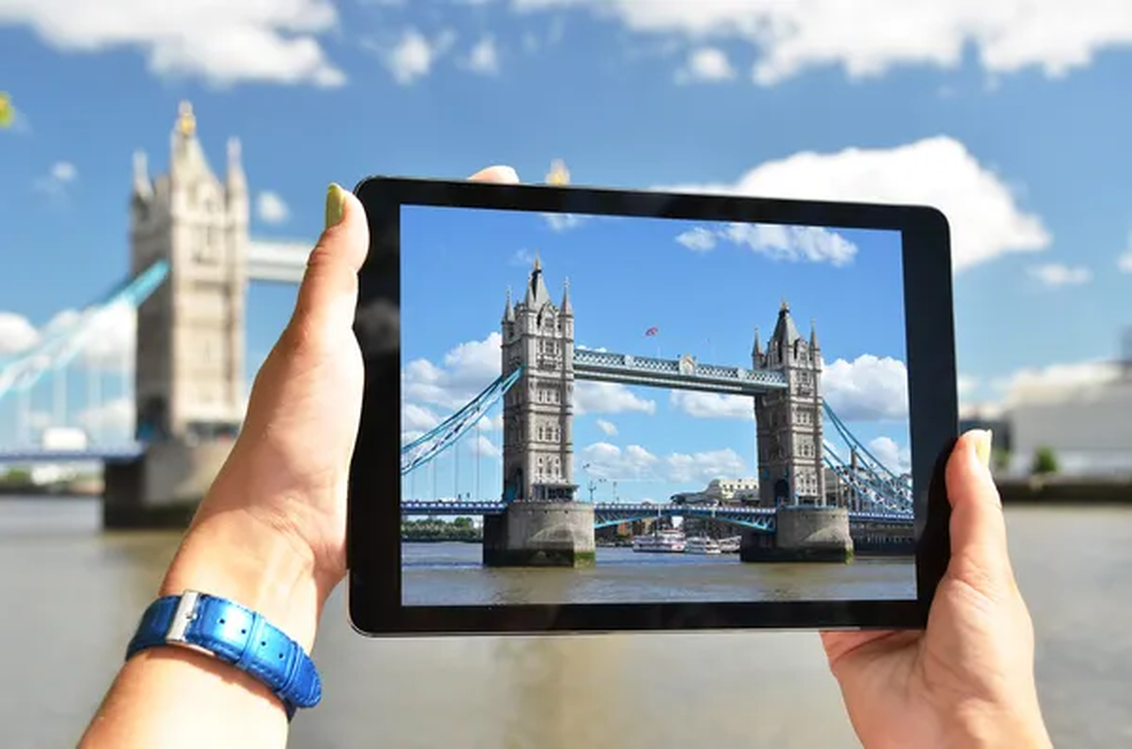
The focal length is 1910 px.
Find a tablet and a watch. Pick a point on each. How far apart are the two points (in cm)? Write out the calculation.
Tablet: pixel (648, 410), depth: about 79.9 cm
Watch: pixel (233, 644), depth: about 62.7 cm
Difference across the image: about 16.2 cm
Depth difference = 79.9 - 62.7 = 17.2 cm
Straight-line distance = sqrt(difference across the image^2 + depth difference^2) = sqrt(16.2^2 + 17.2^2) = 23.6 cm
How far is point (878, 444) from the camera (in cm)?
78.8
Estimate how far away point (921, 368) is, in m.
0.796
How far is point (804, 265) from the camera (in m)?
0.790
